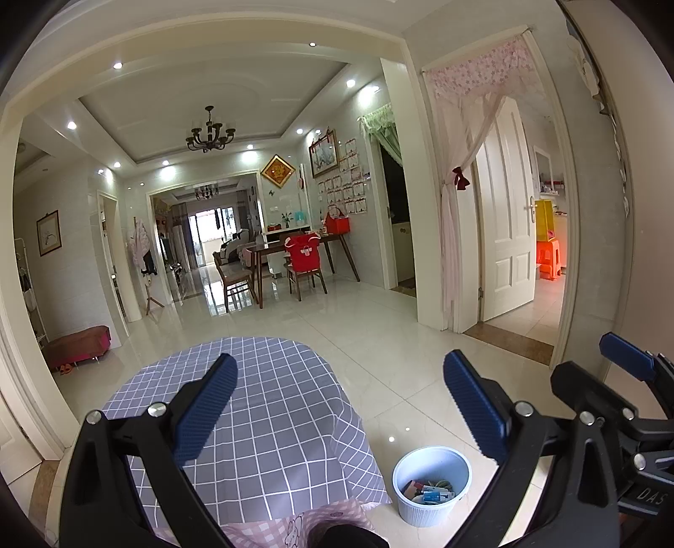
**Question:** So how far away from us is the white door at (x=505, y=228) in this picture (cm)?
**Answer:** 170.5 cm

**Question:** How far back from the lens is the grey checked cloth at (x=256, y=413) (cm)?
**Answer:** 37.7 cm

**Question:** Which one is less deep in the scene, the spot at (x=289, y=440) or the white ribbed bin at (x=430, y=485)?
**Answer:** the spot at (x=289, y=440)

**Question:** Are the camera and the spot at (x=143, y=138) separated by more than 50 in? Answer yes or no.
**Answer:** yes

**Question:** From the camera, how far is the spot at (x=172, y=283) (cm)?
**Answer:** 415.9 cm

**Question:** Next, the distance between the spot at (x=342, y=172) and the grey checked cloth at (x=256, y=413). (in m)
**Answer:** 3.285 m

